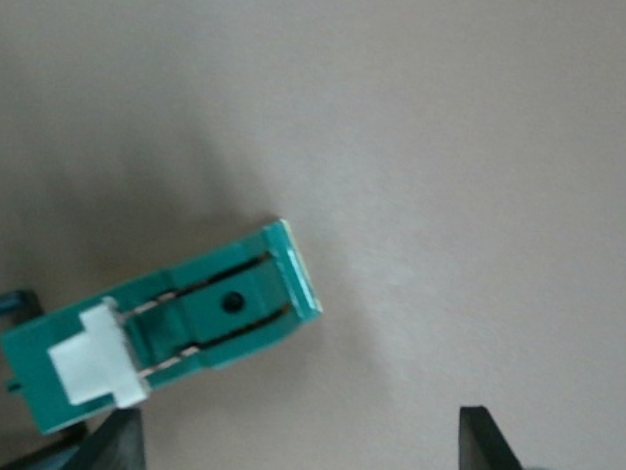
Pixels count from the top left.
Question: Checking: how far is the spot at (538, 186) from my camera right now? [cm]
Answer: Approx. 26.0 cm

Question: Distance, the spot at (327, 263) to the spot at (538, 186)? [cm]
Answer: Approx. 11.0 cm

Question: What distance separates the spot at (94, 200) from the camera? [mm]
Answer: Approx. 241 mm

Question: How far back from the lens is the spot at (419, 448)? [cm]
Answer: Approx. 25.8 cm

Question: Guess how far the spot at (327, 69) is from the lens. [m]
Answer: Approx. 0.249 m

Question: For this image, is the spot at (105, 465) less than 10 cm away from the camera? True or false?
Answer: False

